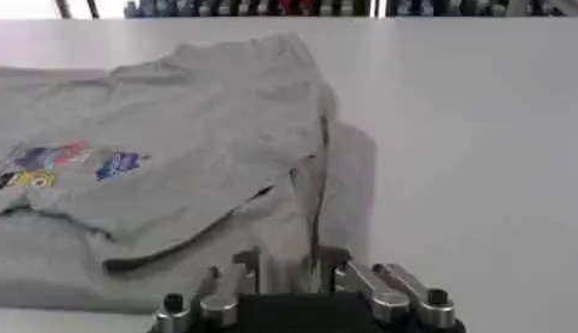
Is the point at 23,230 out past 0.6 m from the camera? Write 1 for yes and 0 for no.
0
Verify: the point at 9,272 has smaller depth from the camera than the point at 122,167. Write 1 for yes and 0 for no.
1
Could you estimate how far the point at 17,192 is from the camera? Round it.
About 0.33 m.
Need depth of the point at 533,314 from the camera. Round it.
It's roughly 0.24 m from the lens.
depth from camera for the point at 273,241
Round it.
0.27 m.
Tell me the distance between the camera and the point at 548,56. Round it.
The depth is 0.51 m.
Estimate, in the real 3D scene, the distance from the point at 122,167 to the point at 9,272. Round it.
Just about 0.12 m.
